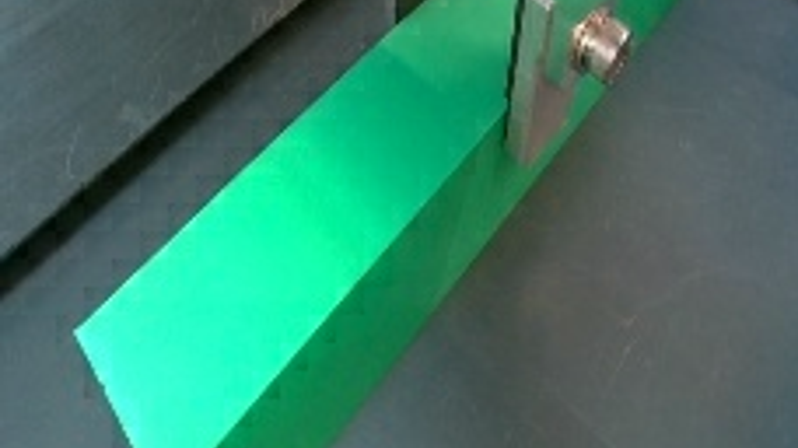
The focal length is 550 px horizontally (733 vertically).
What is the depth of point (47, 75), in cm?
15.8
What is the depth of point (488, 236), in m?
0.16
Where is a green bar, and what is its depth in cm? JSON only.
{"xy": [239, 351], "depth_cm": 10.1}
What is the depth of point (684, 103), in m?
0.18
